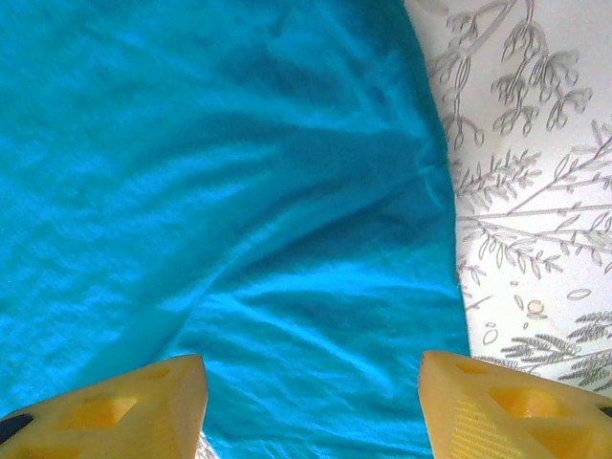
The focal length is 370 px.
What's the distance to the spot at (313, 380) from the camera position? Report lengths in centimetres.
21 centimetres
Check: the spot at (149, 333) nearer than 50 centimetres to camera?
Yes
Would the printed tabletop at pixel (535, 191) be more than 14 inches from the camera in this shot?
No
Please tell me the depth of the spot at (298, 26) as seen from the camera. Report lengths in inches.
6 inches
